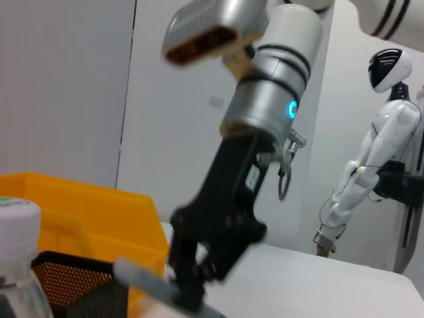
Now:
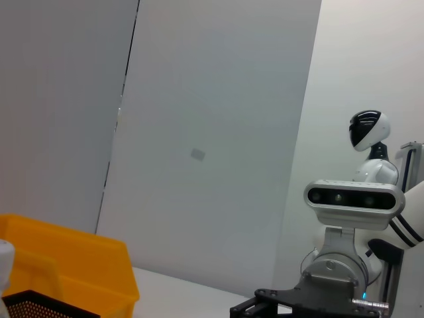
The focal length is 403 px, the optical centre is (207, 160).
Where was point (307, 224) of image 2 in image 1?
[324, 171]
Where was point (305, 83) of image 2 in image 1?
[331, 17]
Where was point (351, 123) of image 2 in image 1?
[370, 63]
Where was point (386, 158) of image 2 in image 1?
[407, 98]
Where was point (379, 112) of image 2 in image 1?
[400, 50]
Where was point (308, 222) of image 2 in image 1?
[325, 169]
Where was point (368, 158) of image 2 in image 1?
[389, 99]
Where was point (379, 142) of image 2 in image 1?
[400, 82]
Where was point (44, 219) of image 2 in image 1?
[63, 176]
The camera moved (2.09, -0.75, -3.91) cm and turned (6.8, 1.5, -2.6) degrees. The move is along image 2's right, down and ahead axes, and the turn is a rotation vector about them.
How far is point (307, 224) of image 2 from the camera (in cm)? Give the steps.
In image 1: (324, 171)
Lens distortion: small
With the camera's turn undone = (324, 171) rotated by (-6.8, -1.5, 2.6) degrees = (312, 224)
Shift in x = 312 − 307 = 5 px, too small to triangulate
Estimated depth ≈ 252.9 cm
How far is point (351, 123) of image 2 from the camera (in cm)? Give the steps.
In image 1: (370, 63)
Lens distortion: small
With the camera's turn undone = (370, 63) rotated by (-6.8, -1.5, 2.6) degrees = (358, 120)
Shift in x = 358 − 351 = 7 px, too small to triangulate
Estimated depth ≈ 202.5 cm
